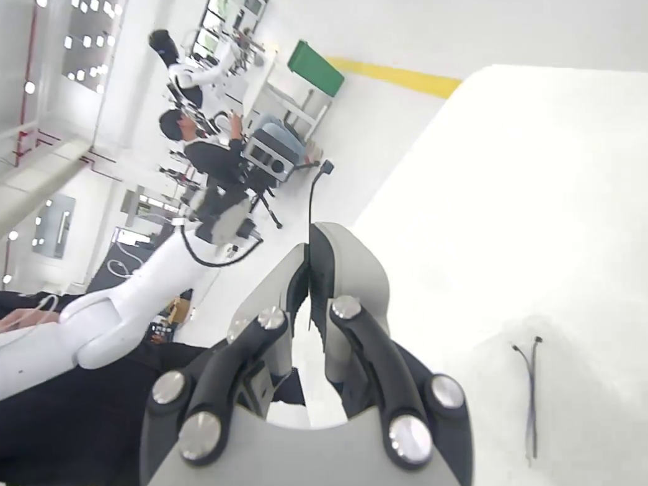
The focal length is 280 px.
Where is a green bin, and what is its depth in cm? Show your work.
Pixel: (304, 63)
Edge pixels: (293, 52), (341, 85)
Size in pixels = sqrt((341 - 293)^2 + (85 - 52)^2) = 58 px
True size ≈ 49.1 cm
Depth = focal length * true size / size in pixels = 280 * 49.1 / 58 = 237.0 cm
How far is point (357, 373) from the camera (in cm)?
7.8
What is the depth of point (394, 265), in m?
0.421
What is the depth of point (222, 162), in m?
2.068
